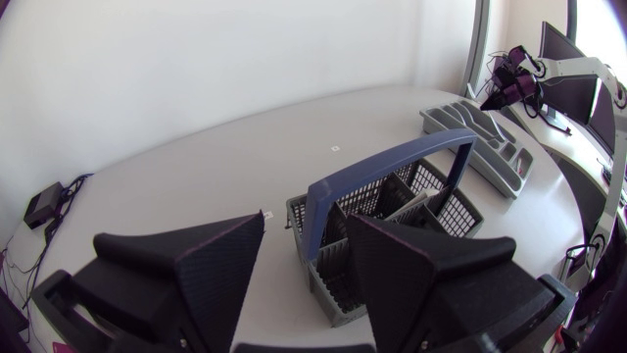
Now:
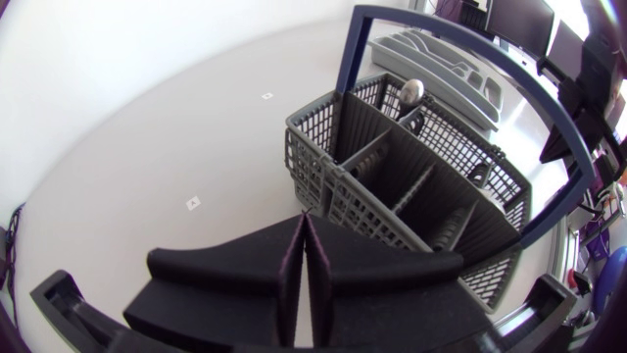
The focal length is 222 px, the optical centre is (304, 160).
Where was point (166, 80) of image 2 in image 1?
[252, 116]
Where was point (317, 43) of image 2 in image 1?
[380, 107]
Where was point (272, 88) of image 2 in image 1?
[339, 143]
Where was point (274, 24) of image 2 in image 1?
[347, 83]
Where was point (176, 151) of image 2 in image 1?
[259, 175]
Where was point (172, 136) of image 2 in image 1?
[256, 164]
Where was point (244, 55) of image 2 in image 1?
[319, 109]
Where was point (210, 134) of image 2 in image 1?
[287, 169]
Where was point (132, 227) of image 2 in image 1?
[213, 221]
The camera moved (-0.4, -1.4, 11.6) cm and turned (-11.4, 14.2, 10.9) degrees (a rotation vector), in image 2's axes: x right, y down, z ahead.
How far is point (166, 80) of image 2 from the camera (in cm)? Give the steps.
Match in image 1: (252, 116)
Lens distortion: too large to triangulate
Depth by eye ≈ 45.5 cm
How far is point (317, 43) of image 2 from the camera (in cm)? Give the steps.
Match in image 1: (380, 107)
Lens distortion: too large to triangulate
Depth by eye ≈ 55.8 cm
